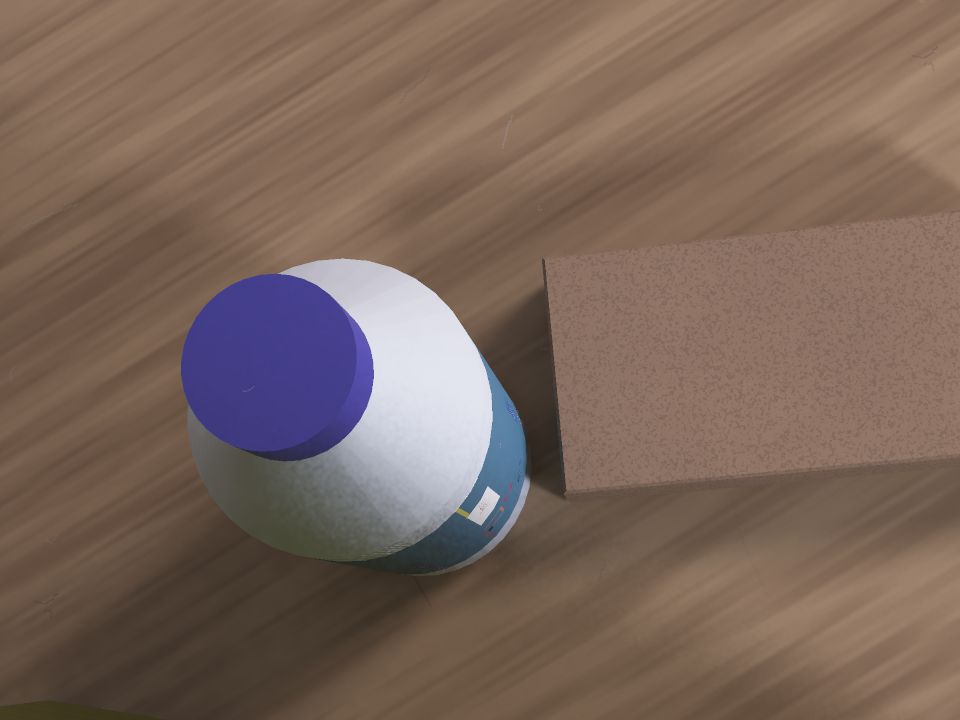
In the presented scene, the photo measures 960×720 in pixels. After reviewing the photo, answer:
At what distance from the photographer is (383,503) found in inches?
9.27

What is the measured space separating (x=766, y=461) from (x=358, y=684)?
123mm

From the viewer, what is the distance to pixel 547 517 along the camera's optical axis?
339mm

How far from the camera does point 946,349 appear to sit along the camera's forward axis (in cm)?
31.0

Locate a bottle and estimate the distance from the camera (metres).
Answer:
(353,420), 0.215 metres

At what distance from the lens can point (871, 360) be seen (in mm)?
312

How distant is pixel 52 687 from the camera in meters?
0.348

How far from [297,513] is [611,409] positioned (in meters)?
0.108

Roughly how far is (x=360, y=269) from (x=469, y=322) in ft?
0.345

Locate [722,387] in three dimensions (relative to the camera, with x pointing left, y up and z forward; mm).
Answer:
(-60, -7, 315)

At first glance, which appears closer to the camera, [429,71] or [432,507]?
[432,507]

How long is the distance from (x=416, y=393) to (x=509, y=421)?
0.064 metres

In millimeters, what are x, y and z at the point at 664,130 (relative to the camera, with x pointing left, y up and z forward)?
(-52, 65, 357)

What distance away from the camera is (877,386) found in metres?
0.310

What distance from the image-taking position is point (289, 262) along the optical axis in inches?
14.33

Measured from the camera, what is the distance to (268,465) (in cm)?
22.6

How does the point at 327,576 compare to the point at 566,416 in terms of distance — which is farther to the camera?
the point at 327,576

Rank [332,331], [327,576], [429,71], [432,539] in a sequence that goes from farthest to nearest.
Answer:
[429,71]
[327,576]
[432,539]
[332,331]
